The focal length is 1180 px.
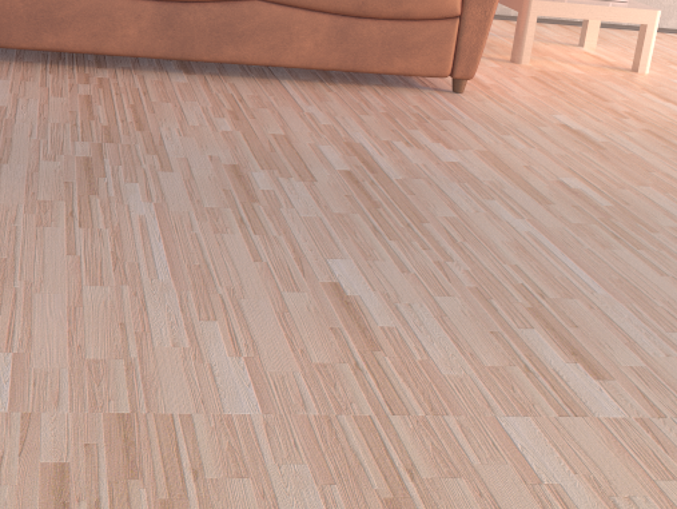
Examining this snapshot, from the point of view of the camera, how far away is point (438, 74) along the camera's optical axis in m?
3.70

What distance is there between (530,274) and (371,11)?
156cm

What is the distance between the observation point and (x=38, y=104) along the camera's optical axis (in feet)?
9.84

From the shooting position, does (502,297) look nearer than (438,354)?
No

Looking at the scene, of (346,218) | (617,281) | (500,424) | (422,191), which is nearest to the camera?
(500,424)

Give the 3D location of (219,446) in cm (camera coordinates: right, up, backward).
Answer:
(-15, -24, -149)

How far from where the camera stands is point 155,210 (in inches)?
91.4

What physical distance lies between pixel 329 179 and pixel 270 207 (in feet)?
0.92

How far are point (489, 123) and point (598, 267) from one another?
1.16 m

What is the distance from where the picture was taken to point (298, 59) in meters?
3.58

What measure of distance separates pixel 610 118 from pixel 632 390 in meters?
2.01

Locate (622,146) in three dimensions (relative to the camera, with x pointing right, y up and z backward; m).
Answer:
(0.79, 0.30, -3.33)

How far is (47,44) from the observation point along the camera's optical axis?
340 centimetres

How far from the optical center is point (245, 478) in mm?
1422

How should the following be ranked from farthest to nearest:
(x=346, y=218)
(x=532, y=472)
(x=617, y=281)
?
(x=346, y=218) → (x=617, y=281) → (x=532, y=472)

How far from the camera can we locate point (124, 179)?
2485 millimetres

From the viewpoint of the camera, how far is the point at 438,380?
175 cm

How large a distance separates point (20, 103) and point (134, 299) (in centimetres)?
129

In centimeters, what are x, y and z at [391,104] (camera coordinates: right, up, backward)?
(16, 44, -349)

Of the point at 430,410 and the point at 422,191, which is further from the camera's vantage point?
the point at 422,191

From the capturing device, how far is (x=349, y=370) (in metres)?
1.74

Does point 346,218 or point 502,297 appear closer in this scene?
point 502,297

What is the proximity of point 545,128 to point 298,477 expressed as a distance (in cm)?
218
